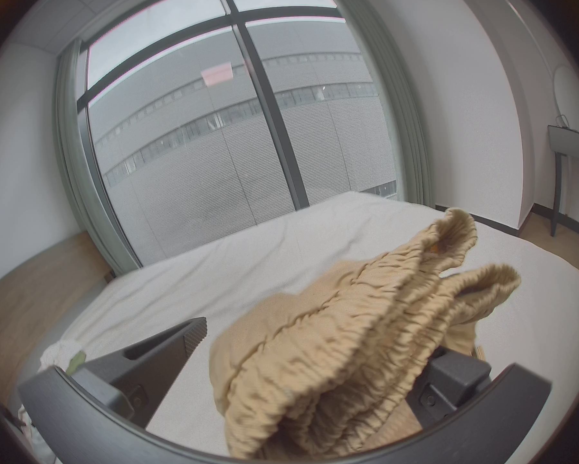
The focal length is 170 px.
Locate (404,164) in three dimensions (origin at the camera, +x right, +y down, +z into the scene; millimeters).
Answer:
(834, -486, 1031)

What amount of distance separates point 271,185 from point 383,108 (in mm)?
996

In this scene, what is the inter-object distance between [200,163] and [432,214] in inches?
51.05

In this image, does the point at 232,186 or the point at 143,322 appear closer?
the point at 143,322

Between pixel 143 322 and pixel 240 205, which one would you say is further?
pixel 240 205

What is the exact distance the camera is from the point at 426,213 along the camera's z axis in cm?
51.9

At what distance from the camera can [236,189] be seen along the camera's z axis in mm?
1106

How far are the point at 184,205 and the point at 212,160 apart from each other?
1.219 ft

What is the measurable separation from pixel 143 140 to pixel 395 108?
1.786 m

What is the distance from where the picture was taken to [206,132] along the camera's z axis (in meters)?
0.952

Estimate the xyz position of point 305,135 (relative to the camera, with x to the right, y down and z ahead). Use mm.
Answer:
(105, -621, 993)

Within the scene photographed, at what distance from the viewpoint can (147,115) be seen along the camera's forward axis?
796mm

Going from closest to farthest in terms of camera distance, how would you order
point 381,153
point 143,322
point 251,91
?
point 143,322 < point 251,91 < point 381,153

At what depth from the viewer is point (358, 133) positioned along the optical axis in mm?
1032

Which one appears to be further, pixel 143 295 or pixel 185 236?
pixel 185 236

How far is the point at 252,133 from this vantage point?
3.373ft

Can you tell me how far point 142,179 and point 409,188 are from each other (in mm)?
1986

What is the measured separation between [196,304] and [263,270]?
230mm

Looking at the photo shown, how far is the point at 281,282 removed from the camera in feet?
1.398

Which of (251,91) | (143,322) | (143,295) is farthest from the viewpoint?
(251,91)

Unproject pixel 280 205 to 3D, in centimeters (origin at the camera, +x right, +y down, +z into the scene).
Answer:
(-6.5, -19.3, 119.5)

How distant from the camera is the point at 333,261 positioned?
439 millimetres

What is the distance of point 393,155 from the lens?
1073 mm
